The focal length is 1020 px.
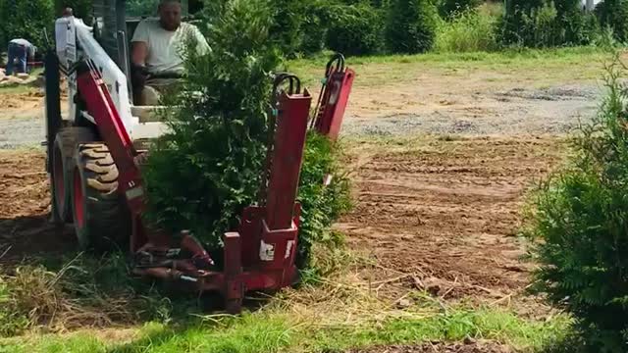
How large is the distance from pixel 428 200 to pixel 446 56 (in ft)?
50.4

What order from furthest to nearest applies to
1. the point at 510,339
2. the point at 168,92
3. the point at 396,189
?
1. the point at 396,189
2. the point at 168,92
3. the point at 510,339

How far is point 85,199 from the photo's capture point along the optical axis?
749 cm

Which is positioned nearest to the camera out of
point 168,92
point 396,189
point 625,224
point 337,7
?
point 625,224

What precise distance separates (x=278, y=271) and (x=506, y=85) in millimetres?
13115

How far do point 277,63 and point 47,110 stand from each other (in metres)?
3.33

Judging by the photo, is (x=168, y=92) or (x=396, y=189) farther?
(x=396, y=189)

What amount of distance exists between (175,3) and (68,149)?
58.8 inches

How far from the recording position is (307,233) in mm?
6906

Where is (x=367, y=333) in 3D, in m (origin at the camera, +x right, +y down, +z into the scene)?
(0.32, 0.94, 6.08)

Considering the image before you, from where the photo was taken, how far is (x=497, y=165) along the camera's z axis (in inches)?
439

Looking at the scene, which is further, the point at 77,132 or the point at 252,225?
the point at 77,132

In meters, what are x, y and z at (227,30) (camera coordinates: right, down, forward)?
(-0.57, -0.95, 6.62)

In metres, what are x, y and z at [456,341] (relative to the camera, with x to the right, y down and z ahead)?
(0.82, 0.95, 5.87)

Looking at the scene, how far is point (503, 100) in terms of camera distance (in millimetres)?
16922

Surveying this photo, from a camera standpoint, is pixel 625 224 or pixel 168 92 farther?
pixel 168 92

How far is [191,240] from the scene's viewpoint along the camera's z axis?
21.6 feet

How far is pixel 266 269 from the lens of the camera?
251 inches

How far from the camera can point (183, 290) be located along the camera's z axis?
655cm

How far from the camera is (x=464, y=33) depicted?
88.3 feet

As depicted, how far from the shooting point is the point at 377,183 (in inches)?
413

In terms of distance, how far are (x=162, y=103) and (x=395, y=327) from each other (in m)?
2.33

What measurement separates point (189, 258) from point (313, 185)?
1.00 m
